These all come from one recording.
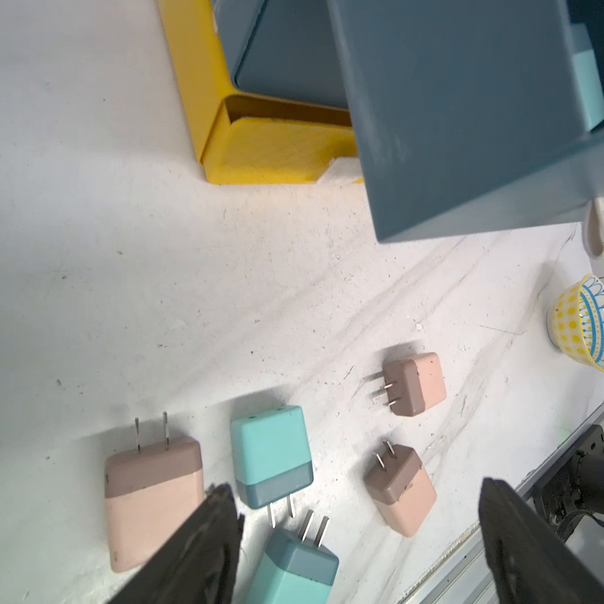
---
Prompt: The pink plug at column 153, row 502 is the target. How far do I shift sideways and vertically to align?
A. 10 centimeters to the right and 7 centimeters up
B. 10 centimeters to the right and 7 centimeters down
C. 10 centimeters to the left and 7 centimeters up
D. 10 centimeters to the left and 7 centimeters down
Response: D

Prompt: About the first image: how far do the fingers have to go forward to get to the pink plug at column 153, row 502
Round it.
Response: 5 centimeters

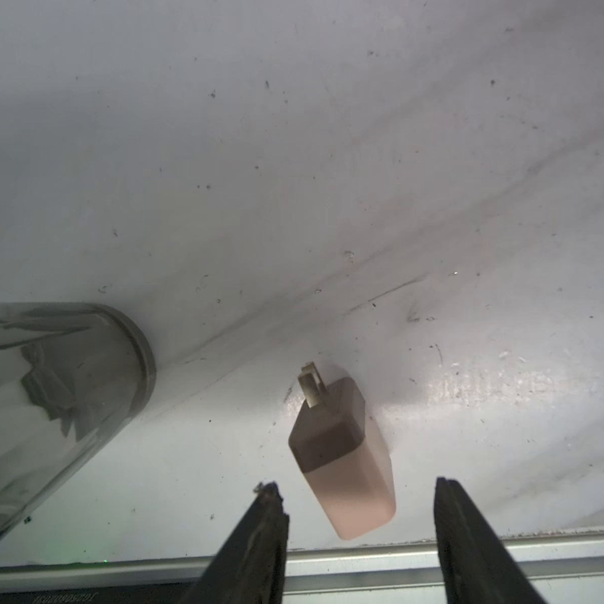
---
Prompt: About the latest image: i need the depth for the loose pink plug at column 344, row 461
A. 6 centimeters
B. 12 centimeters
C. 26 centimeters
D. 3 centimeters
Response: B

